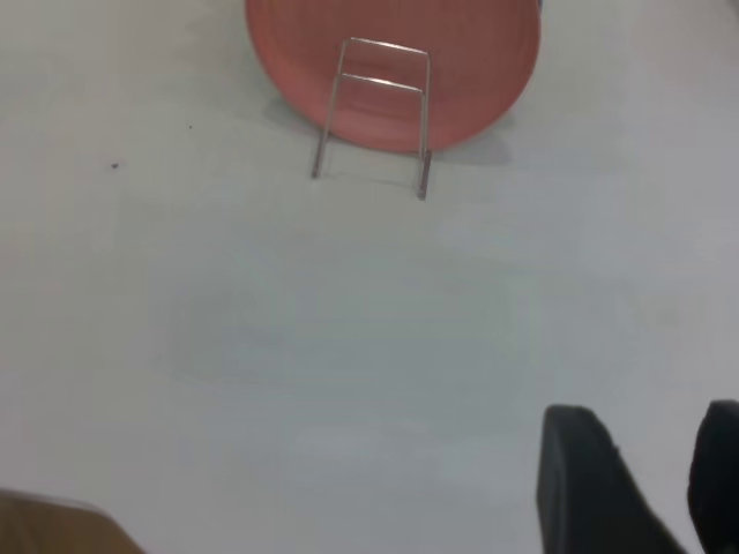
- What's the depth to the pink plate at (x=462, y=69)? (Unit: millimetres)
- 517 mm
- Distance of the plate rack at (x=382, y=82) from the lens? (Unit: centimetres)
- 53.4 cm
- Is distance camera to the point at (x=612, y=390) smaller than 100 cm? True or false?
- true
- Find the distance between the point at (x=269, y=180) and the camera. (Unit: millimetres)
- 542 mm
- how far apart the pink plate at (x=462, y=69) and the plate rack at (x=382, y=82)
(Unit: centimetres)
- 6.1 cm
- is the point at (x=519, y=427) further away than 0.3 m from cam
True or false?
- true
